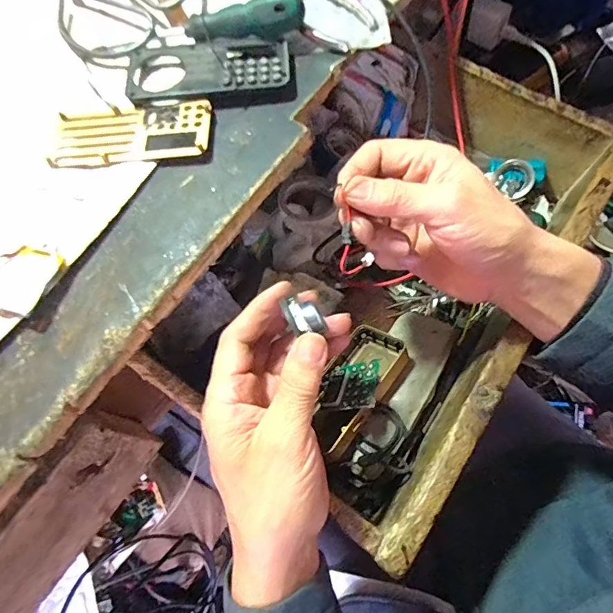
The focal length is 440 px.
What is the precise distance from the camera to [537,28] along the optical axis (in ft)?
2.238

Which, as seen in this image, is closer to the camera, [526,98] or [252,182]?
[252,182]

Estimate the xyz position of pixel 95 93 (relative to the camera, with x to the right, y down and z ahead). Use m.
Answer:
(-0.146, -0.147, 0.305)

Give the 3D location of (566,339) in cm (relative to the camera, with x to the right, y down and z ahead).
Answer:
(17.1, 2.2, 29.2)

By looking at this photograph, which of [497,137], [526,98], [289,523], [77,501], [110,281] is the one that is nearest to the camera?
[289,523]

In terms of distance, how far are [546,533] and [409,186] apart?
31.7 cm

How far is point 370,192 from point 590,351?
6.94 inches

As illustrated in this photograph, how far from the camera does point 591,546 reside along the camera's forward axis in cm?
34.6

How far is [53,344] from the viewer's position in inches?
9.50

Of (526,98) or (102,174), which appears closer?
(102,174)

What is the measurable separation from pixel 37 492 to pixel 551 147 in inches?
19.77

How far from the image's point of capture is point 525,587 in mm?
345

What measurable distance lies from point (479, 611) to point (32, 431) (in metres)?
0.360

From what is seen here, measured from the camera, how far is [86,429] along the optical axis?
30.0 cm

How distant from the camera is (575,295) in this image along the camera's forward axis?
0.270 m

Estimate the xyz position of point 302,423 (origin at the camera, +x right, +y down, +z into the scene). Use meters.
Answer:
(-0.002, 0.062, 0.234)

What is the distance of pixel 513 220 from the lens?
25.8 centimetres

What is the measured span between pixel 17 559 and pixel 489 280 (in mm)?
362

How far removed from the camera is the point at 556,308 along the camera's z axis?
0.917 feet

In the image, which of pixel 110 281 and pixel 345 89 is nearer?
pixel 110 281

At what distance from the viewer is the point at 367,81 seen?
1.478 ft

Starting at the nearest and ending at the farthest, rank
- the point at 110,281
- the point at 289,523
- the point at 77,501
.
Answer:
1. the point at 289,523
2. the point at 110,281
3. the point at 77,501

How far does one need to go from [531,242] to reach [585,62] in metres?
0.611
